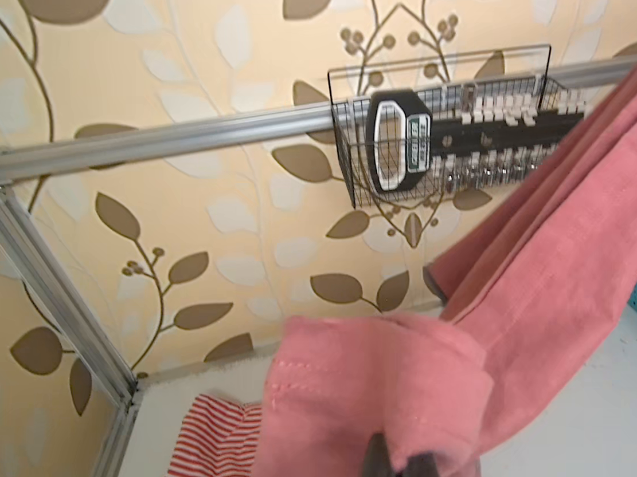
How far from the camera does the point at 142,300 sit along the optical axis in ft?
2.51

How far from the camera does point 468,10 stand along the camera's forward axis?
54.9 cm

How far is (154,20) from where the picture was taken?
21.80 inches

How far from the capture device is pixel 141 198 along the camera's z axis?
670mm

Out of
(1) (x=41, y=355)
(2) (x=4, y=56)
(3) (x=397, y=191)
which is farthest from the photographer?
(1) (x=41, y=355)

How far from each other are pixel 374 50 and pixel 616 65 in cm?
43.3

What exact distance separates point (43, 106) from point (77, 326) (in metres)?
0.34

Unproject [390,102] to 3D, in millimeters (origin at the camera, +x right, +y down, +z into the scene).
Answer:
(88, -152, 452)

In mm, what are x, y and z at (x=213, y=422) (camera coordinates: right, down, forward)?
(-158, 275, 663)

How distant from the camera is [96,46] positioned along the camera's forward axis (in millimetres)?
568

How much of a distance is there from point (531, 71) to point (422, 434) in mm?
691

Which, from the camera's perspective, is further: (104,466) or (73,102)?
(104,466)

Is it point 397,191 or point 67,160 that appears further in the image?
point 67,160

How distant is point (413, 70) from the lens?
23.15 inches

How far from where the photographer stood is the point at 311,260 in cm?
75.0

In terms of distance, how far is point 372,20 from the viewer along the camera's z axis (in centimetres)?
55.4

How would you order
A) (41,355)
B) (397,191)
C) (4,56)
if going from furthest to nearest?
1. (41,355)
2. (4,56)
3. (397,191)

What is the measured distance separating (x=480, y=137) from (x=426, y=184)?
9.3cm

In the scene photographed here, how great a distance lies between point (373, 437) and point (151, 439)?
734 mm

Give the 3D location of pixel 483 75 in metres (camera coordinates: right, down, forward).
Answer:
(0.274, -0.254, 0.594)

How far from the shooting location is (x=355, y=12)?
548mm

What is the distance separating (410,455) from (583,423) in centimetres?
63.1
